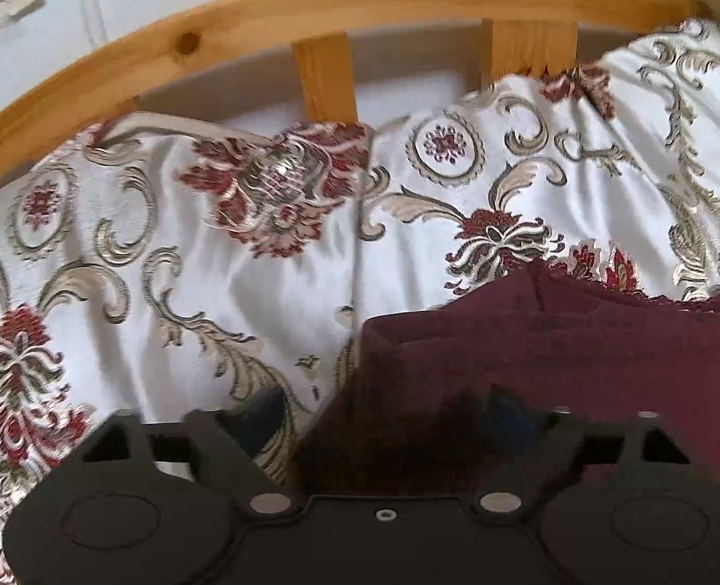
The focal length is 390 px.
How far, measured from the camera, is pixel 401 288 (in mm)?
235

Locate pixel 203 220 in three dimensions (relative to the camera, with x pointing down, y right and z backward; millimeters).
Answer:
(-53, -117, -273)

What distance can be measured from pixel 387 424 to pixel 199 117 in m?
0.313

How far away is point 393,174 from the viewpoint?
293 mm

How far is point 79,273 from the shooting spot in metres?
0.220

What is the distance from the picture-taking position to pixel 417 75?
35.3 cm

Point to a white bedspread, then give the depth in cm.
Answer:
[183,260], 26.1 cm

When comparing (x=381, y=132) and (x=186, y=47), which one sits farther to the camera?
(x=381, y=132)

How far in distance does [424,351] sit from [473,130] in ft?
0.741

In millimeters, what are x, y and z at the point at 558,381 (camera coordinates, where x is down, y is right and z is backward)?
(44, 98, -174)

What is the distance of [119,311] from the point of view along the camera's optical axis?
23.1cm

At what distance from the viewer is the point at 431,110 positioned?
1.119 ft

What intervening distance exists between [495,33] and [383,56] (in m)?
0.117

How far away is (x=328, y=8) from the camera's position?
26.7 centimetres

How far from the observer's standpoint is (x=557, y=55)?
33.7 cm

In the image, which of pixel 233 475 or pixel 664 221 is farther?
pixel 664 221

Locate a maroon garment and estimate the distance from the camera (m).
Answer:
(617, 369), 0.181 m

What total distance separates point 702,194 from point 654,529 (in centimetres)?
32.2

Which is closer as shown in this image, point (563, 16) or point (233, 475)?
point (233, 475)
